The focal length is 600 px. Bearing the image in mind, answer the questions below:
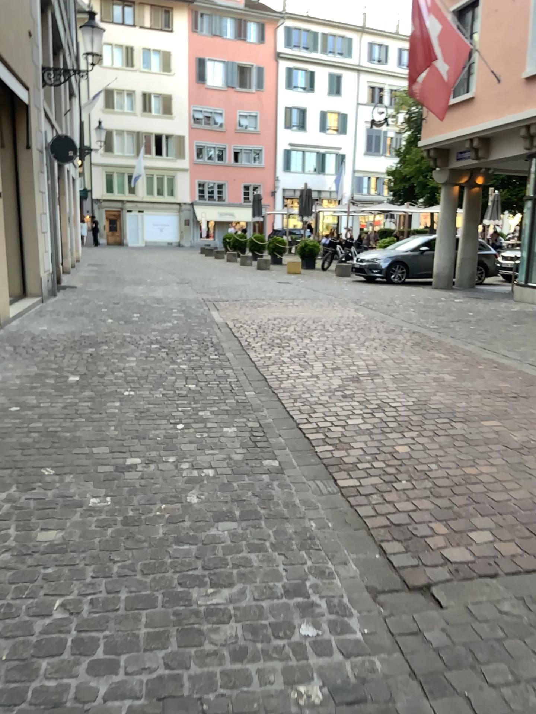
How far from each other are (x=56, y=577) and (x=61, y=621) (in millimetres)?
277

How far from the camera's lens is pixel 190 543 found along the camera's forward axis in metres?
2.49

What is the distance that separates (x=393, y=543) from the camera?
2.56 m

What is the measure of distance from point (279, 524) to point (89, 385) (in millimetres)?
2589

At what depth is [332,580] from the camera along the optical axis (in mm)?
2277

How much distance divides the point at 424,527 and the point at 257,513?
77 cm

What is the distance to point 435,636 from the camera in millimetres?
1969

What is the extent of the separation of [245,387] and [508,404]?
2066 millimetres

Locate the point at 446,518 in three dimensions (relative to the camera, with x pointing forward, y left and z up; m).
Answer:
(2.77, -0.84, -0.79)

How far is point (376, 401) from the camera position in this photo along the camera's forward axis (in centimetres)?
465

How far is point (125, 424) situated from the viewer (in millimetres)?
3982

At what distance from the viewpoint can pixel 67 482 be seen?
3053 mm

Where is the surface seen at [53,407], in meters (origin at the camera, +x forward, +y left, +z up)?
(4.25, 1.52, -0.41)

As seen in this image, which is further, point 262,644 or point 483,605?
point 483,605

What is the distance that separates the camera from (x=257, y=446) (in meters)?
3.73

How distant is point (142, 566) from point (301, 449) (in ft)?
5.16

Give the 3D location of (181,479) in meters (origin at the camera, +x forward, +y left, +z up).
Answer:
(3.16, 0.45, -0.69)

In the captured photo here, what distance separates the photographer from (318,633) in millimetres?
1964

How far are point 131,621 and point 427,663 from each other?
954 millimetres
